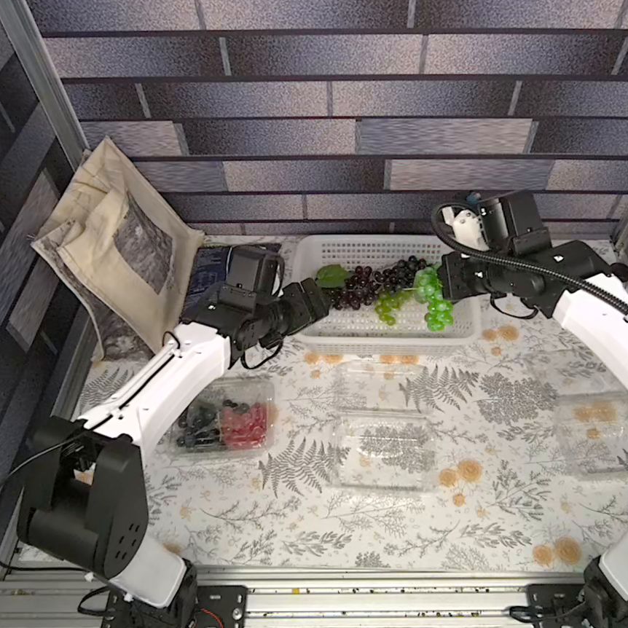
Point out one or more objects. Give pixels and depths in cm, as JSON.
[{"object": "clear plastic clamshell container", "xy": [229, 415], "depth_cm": 88.8}, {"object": "red grape bunch", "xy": [246, 429], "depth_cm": 86.7}, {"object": "dark blue grape bunch", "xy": [199, 423], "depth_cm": 87.9}, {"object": "blue snack bag", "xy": [210, 267], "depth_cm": 112.0}, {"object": "beige canvas tote bag", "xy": [119, 252], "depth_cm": 94.6}]
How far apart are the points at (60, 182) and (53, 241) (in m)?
0.253
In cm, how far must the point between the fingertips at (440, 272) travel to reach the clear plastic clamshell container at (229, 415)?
42.4
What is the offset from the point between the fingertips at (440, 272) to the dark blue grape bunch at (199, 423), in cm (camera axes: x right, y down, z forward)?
-39.3, 25.1, 4.2
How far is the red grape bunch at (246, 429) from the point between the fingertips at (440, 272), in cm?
40.6
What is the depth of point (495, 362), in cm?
103.2
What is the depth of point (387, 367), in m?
1.022
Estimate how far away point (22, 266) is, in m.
0.911
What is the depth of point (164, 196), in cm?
116.9
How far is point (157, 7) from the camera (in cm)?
87.7
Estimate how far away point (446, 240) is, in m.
0.613
